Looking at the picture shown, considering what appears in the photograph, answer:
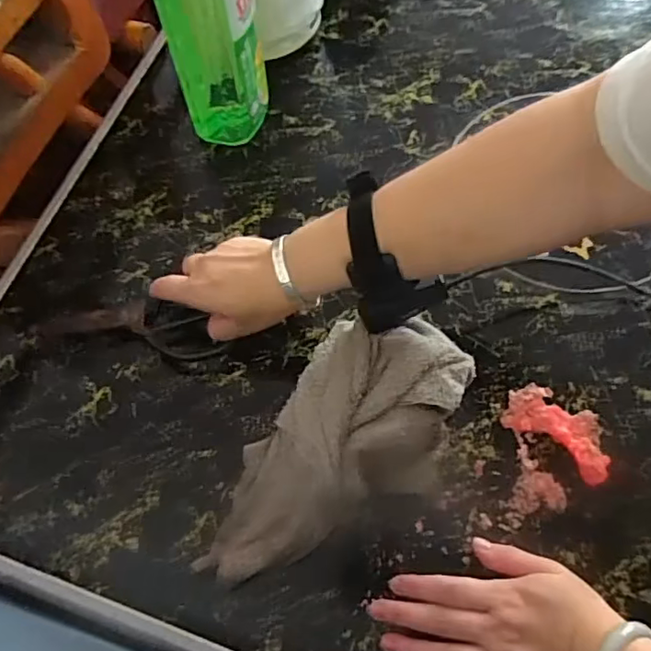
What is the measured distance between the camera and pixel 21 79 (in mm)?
587

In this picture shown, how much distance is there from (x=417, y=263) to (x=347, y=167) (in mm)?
241

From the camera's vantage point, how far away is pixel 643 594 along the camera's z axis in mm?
416

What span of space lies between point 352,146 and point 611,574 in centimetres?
45.3

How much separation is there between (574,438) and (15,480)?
1.492ft

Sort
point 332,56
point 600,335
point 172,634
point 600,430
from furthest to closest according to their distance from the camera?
point 332,56 > point 600,335 > point 600,430 > point 172,634

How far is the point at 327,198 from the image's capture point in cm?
57.8

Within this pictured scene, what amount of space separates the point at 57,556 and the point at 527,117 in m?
0.46

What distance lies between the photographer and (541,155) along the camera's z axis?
0.34 m

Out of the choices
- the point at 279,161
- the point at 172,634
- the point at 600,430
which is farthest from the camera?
the point at 279,161

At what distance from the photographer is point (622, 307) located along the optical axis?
1.685 feet

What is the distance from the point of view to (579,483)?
0.45m

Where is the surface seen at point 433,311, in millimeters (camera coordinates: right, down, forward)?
(98, -13, 519)

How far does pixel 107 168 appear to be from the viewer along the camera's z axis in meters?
0.61

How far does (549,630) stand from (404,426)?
16.0 centimetres

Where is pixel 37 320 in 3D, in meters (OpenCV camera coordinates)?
(-0.268, -0.005, 0.533)

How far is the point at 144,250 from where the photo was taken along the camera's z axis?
565 millimetres

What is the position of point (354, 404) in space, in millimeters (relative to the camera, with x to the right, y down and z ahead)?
(22, 59, 429)

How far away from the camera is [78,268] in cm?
55.4

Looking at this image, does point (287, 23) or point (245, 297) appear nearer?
point (245, 297)

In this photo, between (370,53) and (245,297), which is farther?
(370,53)

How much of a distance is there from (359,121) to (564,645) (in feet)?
1.67
